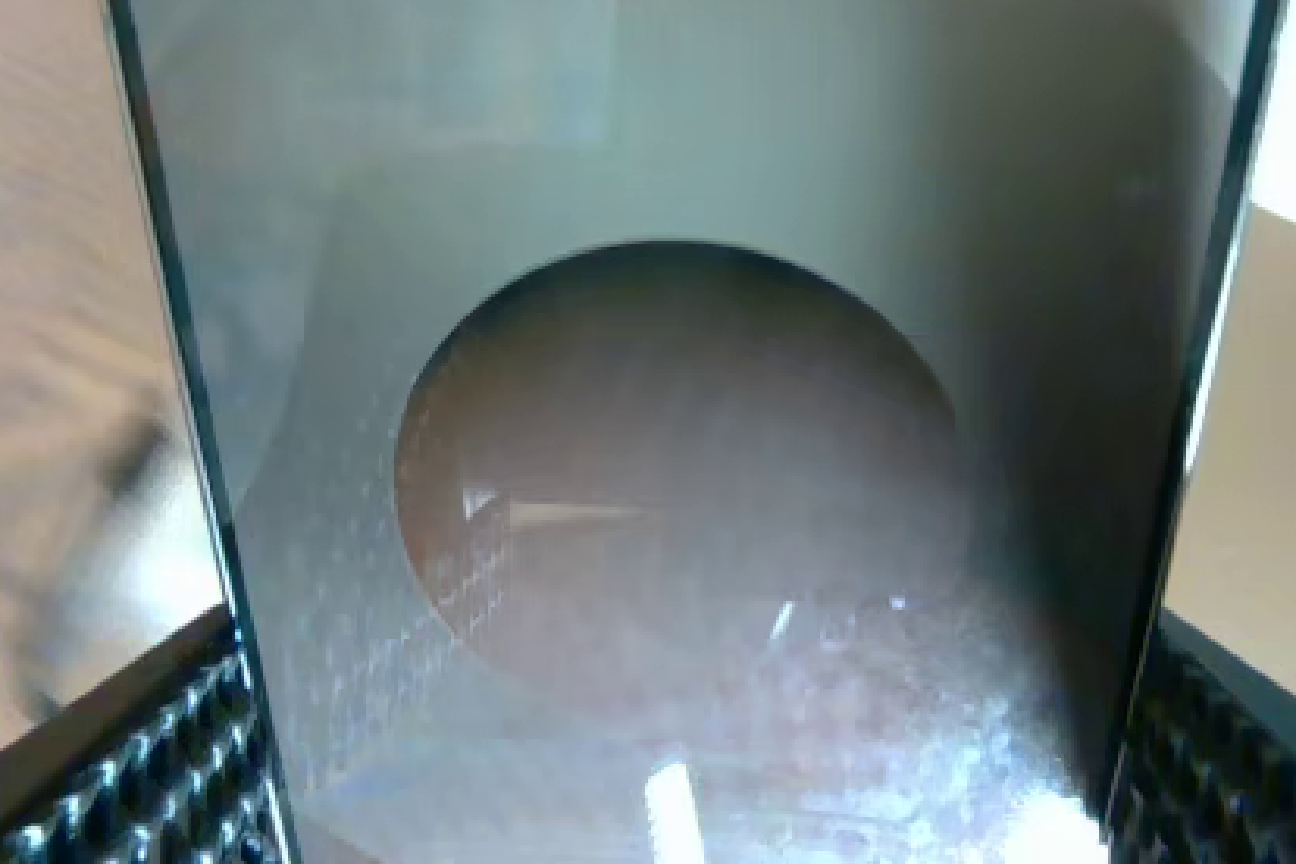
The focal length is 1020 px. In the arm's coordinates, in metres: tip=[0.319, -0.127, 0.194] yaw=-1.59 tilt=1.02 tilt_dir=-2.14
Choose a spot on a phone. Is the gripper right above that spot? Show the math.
Phone: pixel (693, 117)
Spot straight below the gripper: (701, 661)
Error right in the image ≈ 0.019 m
Error up in the image ≈ 0.046 m
Image right, in the arm's axes = (cos(yaw), sin(yaw)) = (cos(-1.59), sin(-1.59)) = (-0.019, -1.000)
Image up, in the arm's axes = (-sin(yaw), cos(yaw)) = (1.000, -0.019)
Move = error right × image right + error up × image up = 0.019 × (-0.019, -1.000) + 0.046 × (1.000, -0.019) = (0.046, -0.020) m
New position = tip + move = (0.319, -0.127) + (0.046, -0.020) = (0.365, -0.147) m
Distance to move = √(0.046² + (-0.020)²) = 0.050 m
Lined up (within 0.02 m)? 0.050 ≥ 0.02, so no
